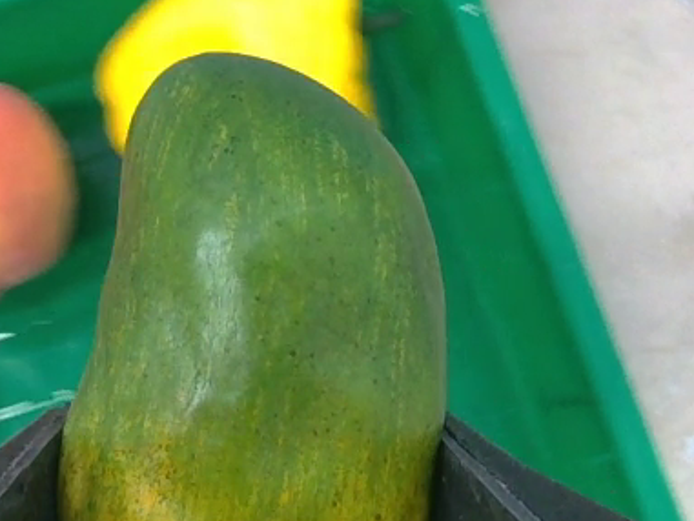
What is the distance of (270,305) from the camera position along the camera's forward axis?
0.11 meters

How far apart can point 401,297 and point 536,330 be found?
15.4 cm

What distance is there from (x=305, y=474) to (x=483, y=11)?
0.621 feet

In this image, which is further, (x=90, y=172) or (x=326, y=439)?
(x=90, y=172)

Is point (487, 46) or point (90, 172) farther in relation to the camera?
point (90, 172)

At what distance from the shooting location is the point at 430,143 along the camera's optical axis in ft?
1.00

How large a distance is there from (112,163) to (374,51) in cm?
11.0

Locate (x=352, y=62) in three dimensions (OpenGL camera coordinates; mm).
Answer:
(1, 60, -248)

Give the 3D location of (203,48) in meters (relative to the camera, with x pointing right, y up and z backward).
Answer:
(-0.044, 0.065, -0.242)

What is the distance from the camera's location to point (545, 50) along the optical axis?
32.4 centimetres

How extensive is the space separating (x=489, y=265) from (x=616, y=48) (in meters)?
0.11

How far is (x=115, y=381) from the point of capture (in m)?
0.11

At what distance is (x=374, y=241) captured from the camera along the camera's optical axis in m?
0.12

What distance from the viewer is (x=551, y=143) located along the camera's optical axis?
1.037 feet

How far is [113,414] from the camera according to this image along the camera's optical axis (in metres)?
0.11

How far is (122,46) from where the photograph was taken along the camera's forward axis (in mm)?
248

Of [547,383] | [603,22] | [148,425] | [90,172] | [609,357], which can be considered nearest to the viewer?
[148,425]
